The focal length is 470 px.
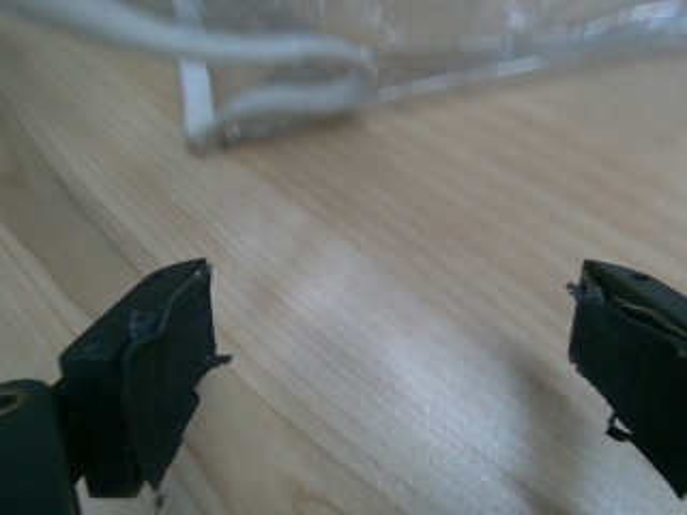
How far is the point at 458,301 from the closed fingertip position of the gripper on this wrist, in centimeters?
2.2

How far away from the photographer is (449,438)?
10.3 centimetres

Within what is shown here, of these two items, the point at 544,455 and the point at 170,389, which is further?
the point at 544,455

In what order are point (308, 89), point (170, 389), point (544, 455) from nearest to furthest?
1. point (170, 389)
2. point (544, 455)
3. point (308, 89)

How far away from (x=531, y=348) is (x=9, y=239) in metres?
0.158

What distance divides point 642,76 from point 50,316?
0.211 m

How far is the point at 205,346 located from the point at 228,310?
3.1 centimetres

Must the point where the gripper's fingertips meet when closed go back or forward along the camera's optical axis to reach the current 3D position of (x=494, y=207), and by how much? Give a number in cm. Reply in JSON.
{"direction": "forward", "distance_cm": 2.7}

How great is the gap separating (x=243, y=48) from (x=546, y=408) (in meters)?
0.110

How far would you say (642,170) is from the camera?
143 mm

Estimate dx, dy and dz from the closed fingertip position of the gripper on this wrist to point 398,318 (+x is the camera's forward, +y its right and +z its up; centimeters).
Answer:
(0.9, 0.4, -0.7)

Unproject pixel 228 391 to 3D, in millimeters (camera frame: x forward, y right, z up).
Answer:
(114, -28, -33)

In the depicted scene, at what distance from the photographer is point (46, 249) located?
144 millimetres

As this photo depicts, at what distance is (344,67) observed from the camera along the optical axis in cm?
14.3

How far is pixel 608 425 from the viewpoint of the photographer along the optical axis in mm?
102

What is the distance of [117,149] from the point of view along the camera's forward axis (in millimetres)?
167

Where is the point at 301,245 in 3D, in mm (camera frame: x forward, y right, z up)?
(136, -12, 3)

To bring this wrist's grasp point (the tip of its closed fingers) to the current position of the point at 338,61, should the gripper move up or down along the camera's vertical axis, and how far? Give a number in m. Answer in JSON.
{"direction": "up", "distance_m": 0.066}

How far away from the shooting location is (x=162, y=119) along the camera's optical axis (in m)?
0.175

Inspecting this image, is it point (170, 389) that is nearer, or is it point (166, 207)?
point (170, 389)

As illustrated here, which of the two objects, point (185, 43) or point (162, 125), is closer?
point (185, 43)

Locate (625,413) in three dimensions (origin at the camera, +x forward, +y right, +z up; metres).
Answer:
(0.078, 0.048, -0.026)

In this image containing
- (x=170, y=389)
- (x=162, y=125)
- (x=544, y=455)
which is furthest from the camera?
(x=162, y=125)

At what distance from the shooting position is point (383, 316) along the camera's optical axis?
122 millimetres

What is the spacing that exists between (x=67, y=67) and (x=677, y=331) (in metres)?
0.232

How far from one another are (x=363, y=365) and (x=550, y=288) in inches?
2.11

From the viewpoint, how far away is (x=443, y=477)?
9.9 cm
